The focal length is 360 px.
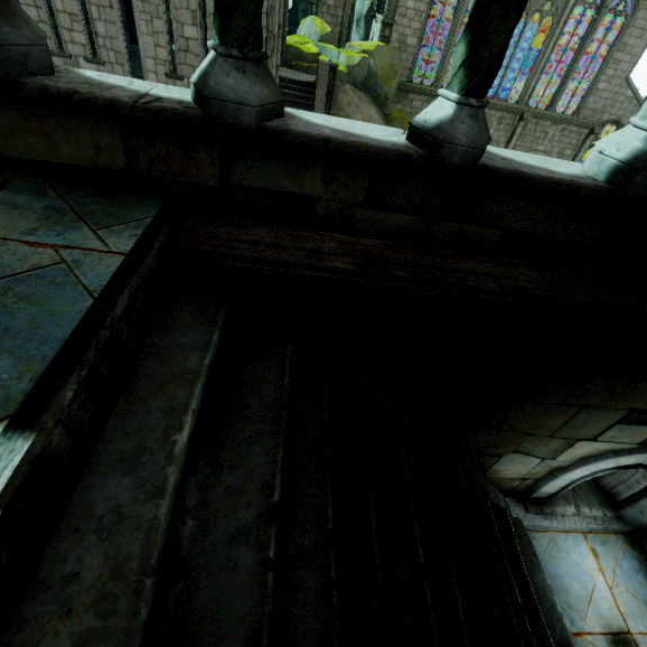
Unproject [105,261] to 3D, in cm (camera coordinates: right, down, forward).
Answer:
(-77, -22, 129)

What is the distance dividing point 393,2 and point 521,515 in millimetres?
28307

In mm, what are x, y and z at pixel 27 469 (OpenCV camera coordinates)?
(-650, 321, 808)

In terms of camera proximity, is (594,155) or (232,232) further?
(594,155)

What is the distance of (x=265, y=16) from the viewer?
10.2 metres

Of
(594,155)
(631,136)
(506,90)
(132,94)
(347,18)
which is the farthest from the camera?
(506,90)

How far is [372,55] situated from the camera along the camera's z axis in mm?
20747

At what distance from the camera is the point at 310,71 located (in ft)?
63.6

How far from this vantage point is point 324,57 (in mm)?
20186

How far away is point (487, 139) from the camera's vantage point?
5.23 feet

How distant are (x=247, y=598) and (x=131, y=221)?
1426 mm

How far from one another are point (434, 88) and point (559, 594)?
28.4 meters

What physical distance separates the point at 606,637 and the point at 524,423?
2372 mm

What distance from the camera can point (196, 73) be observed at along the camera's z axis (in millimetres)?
1497

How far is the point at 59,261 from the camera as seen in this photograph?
1.25 m

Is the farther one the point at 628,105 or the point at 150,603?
the point at 628,105

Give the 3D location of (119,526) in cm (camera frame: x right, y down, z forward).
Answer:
(-54, 54, 97)

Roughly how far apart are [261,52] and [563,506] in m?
5.11

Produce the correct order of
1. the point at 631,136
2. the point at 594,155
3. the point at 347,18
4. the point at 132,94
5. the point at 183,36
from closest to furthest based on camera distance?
the point at 132,94, the point at 631,136, the point at 594,155, the point at 183,36, the point at 347,18

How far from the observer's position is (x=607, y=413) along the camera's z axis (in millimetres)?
2953

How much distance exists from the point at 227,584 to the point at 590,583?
4465 mm

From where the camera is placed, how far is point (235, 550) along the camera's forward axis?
1174mm
